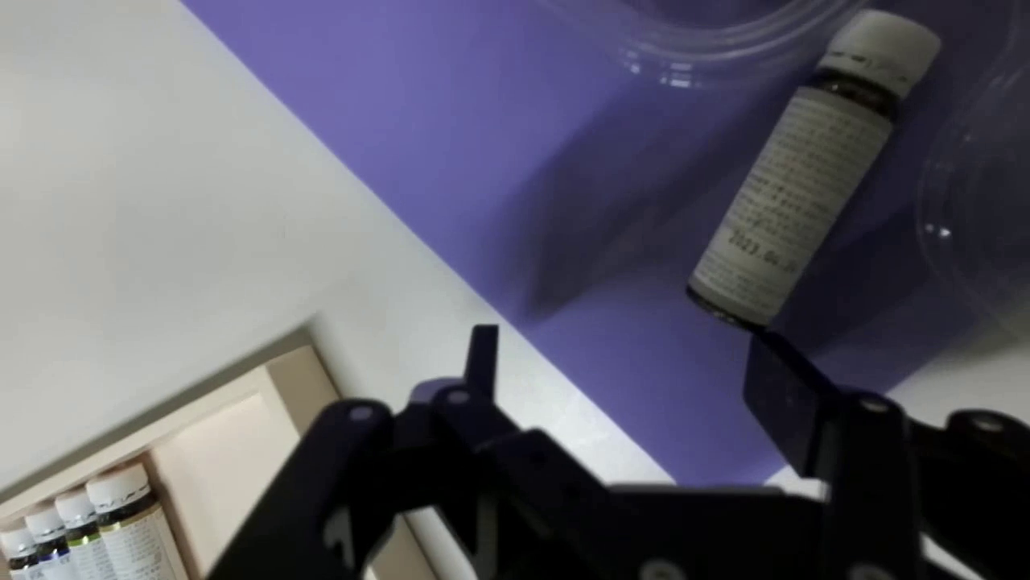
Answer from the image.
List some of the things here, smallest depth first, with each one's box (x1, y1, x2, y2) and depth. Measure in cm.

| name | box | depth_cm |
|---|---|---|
| small bottle with white cap | [686, 10, 941, 329] | 14.3 |
| clear plastic container | [917, 2, 1030, 340] | 15.5 |
| clear plastic container | [538, 0, 867, 88] | 16.7 |
| purple paper sheet | [186, 0, 1007, 484] | 18.4 |
| light wooden tray | [0, 346, 435, 580] | 25.6 |
| small bottle with white cap | [86, 463, 187, 580] | 25.7 |
| small bottle with white cap | [55, 487, 117, 580] | 26.5 |
| small bottle with white cap | [24, 504, 78, 580] | 27.3 |

